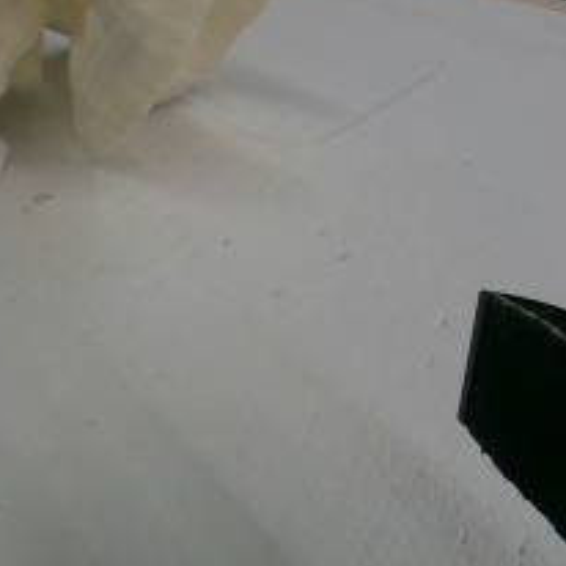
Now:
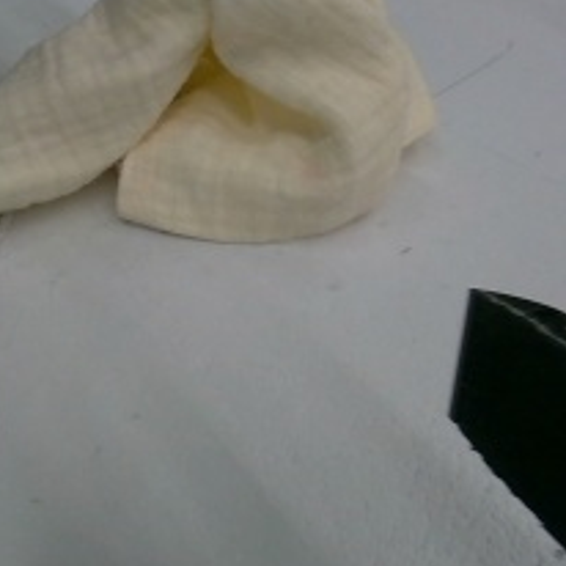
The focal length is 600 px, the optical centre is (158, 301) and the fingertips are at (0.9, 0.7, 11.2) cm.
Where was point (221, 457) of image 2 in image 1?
[179, 459]
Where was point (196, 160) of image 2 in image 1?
[130, 176]
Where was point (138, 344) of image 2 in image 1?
[93, 353]
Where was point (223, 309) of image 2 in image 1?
[172, 318]
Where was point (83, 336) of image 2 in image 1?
[40, 347]
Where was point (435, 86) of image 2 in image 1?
[372, 104]
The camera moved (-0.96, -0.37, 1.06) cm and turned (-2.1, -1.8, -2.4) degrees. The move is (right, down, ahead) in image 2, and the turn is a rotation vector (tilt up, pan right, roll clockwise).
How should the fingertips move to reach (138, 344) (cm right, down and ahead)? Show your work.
Same point in image 1: (93, 353)
Lens distortion: small
With the camera's turn undone = (93, 353) rotated by (2.1, 1.8, 2.4) degrees = (110, 328)
Shift in x = 110 - 138 = -28 px
Pixels from centre = 110 - 158 = -48 px
Depth = (focal length · move right - pixels from centre · move ahead) / shift = (600 · (-0.96) - (-48) · 1.06) / (-28) = (-576 - (-50.88)) / (-28) = -525.12 / (-28) = 18.8 cm
Right of the camera = (x - centre x) · depth / focal length = (138 - 158) · 18.8 / 600 = -0.6 cm
Down from the camera = (y - centre y) · depth / focal length = (344 - 301) · 18.8 / 600 = 1.3 cm
From the fingertips = (right, down, depth) - fingertips = (-0.6, 1.3, 18.8) - (0.9, 0.7, 11.2) = (-1.5, 0.6, 7.6) cm
Between the fingers? no
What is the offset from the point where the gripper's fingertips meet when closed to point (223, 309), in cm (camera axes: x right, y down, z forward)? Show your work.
Same point in image 1: (172, 318)
Lens distortion: small
With the camera's turn undone = (172, 318) rotated by (2.1, 1.8, 2.4) degrees = (191, 297)
Shift in x = 191 - 223 = -32 px
Pixels from centre = 191 - 158 = 33 px
Depth = (focal length · move right - pixels from centre · move ahead) / shift = (600 · (-0.96) - 33 · 1.06) / (-32) = (-576 - 34.98) / (-32) = -610.98 / (-32) = 19.1 cm
Right of the camera = (x - centre x) · depth / focal length = (223 - 158) · 19.1 / 600 = 2.1 cm
Down from the camera = (y - centre y) · depth / focal length = (309 - 301) · 19.1 / 600 = 0.3 cm
From the fingertips = (right, down, depth) - fingertips = (2.1, 0.3, 19.1) - (0.9, 0.7, 11.2) = (1.2, -0.4, 7.9) cm
Between the fingers? no
